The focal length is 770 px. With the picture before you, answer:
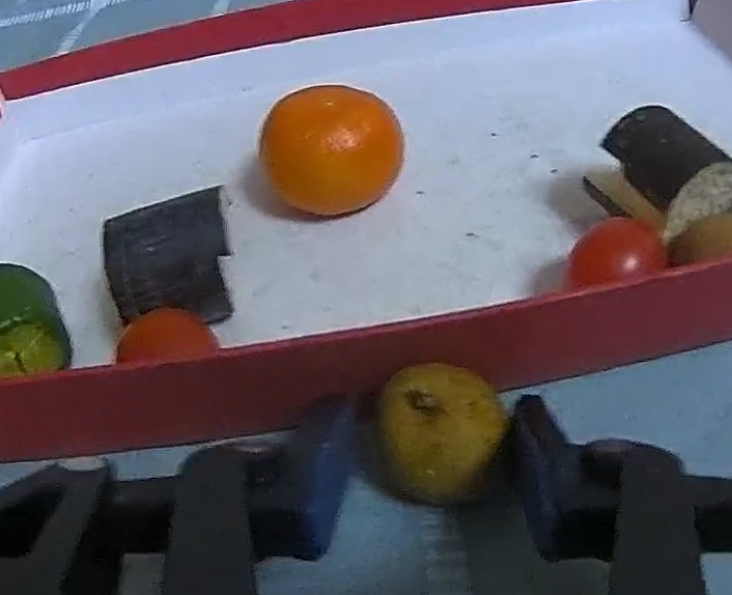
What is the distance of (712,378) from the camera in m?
0.170

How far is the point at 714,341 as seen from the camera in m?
0.175

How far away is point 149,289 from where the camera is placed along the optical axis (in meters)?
0.184

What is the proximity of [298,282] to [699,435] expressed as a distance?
0.378 ft

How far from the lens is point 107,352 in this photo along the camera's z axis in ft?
0.679

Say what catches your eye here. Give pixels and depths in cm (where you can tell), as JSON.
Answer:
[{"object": "red tomato", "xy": [614, 254], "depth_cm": 17.5}, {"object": "round orange mandarin", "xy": [331, 150], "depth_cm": 21.9}, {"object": "small brown fruit", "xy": [715, 238]}, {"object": "shallow red cardboard tray", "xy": [664, 306], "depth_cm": 16.0}, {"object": "small yellow pear-like fruit", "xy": [438, 430], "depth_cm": 13.9}]

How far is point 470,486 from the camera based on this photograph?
0.142 m

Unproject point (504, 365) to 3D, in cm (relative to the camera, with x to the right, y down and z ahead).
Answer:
(3.0, 1.5, 16.6)

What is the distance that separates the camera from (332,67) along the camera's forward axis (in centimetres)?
30.7

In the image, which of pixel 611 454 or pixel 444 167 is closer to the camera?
pixel 611 454

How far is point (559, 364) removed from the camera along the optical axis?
16.9 centimetres

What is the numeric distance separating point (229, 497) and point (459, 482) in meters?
0.062

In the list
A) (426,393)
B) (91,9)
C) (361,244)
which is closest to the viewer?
(426,393)

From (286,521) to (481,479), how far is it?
0.174 ft

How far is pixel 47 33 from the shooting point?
1.387ft

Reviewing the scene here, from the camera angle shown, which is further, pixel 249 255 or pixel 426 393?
pixel 249 255

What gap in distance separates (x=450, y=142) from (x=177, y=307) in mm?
119

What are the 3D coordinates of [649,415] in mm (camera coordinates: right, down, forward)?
(64, 28, 166)
